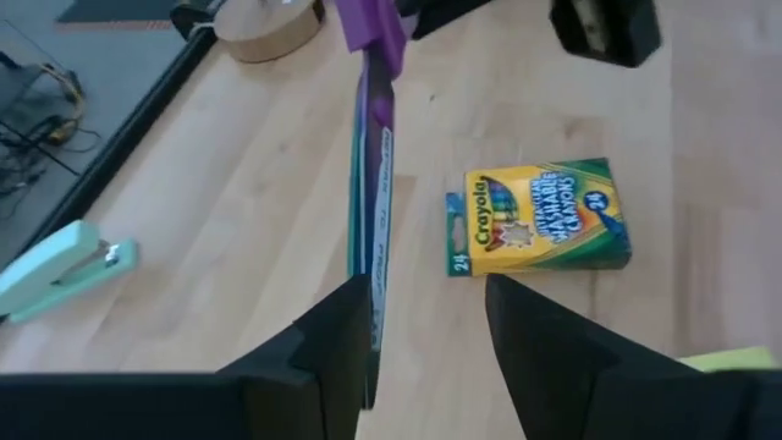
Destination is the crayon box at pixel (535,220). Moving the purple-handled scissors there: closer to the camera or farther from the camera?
farther

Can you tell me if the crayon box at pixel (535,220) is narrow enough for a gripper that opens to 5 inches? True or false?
True

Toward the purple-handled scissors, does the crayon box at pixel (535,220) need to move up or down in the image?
up

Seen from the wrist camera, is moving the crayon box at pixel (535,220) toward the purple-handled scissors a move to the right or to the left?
left

